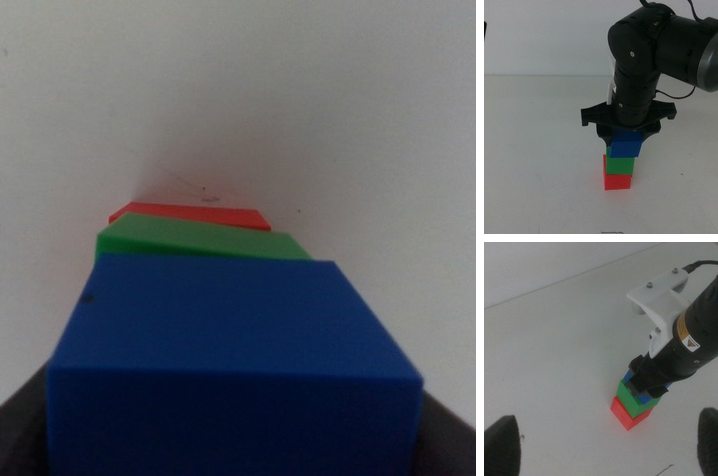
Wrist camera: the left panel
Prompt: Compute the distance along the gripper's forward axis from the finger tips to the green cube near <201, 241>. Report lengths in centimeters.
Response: 4.4 centimeters

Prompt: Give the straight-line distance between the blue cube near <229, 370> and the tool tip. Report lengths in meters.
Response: 0.033 meters

